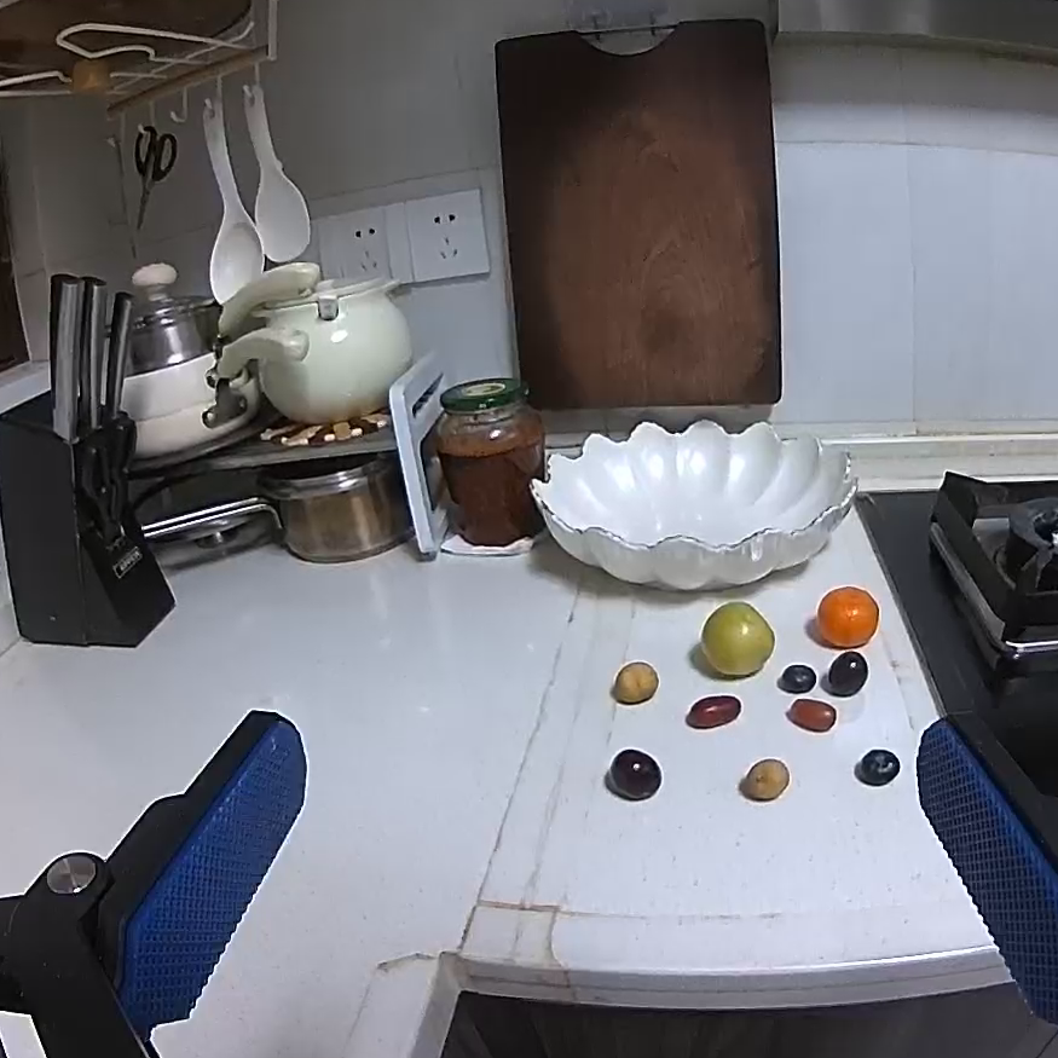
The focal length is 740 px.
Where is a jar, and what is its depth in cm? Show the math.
Pixel: (487, 433)
Opposite edges: (440, 462), (543, 462)
Span in the image = 543 − 440 = 103 px
Real span ≈ 9.5 cm
Depth = focal length × real span ÷ span in the image = 740 × 9.5 ÷ 103 = 68.3 cm
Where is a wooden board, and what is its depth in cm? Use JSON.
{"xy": [642, 220], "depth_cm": 68.3}
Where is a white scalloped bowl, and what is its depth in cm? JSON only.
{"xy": [695, 509], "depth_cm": 72.2}
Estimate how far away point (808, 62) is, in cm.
62.0
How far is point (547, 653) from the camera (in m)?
0.532
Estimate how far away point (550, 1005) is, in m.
0.304
